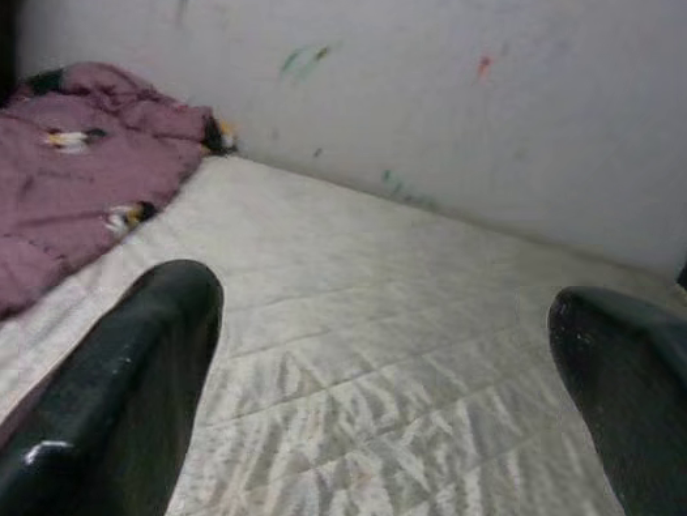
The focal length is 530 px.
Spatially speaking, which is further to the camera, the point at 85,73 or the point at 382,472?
the point at 85,73

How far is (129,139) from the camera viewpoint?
116.0 centimetres

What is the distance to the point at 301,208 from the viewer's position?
3.874ft

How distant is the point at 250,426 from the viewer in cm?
59.6

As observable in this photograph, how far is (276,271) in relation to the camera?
91.1cm

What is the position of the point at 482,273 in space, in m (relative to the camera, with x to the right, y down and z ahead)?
(0.297, 0.034, 1.132)

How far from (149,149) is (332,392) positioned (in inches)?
28.83

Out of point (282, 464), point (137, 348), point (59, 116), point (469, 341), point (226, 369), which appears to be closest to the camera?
point (137, 348)

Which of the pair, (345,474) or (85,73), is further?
(85,73)

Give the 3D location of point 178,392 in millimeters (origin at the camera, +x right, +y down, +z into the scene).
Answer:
(-25, 21, 81)

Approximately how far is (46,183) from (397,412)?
2.307ft

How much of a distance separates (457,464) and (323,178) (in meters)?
0.91

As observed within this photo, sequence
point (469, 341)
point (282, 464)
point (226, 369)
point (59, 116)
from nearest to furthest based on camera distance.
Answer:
1. point (282, 464)
2. point (226, 369)
3. point (469, 341)
4. point (59, 116)

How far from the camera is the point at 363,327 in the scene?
2.728 ft

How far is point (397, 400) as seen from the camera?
702 millimetres

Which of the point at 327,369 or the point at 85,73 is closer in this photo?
the point at 327,369

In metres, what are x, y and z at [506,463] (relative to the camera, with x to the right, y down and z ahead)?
(0.202, 0.255, 0.651)

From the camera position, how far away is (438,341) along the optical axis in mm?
853

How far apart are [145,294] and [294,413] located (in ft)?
1.89

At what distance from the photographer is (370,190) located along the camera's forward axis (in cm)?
139.8

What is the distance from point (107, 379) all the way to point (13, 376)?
61.4cm

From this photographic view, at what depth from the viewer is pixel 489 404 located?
0.74 m

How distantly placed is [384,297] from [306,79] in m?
0.65
